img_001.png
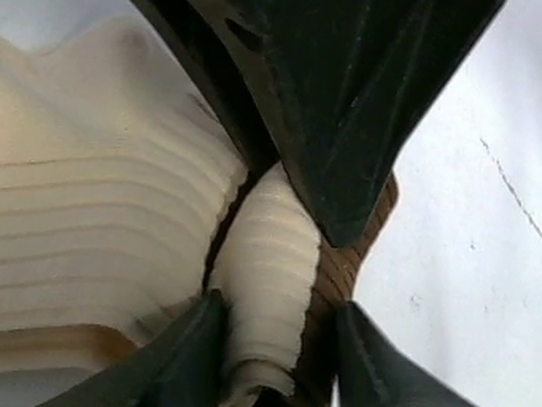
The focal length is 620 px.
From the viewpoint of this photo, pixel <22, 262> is 14 cm away.
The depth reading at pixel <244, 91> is 15 cm.
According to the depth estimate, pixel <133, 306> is 15 cm from the camera.
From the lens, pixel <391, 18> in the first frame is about 13 cm away.
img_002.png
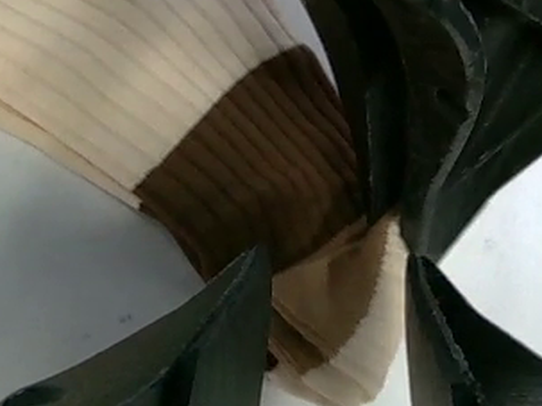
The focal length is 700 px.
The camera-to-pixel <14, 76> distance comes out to 17 cm.
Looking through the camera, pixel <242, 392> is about 12 cm away.
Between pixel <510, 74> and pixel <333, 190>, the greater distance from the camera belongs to pixel <333, 190>.
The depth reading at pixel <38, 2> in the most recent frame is 18 cm.
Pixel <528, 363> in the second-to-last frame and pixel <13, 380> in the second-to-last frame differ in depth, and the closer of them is pixel <13, 380> in the second-to-last frame.
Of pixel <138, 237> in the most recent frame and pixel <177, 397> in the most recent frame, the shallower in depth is pixel <177, 397> in the most recent frame.
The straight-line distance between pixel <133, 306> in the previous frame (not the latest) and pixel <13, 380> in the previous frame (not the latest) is 3 cm.
